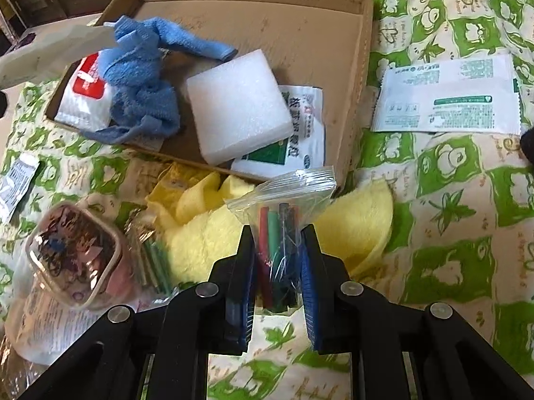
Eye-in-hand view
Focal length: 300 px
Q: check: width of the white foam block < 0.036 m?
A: no
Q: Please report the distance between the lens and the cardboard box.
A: about 0.282 m
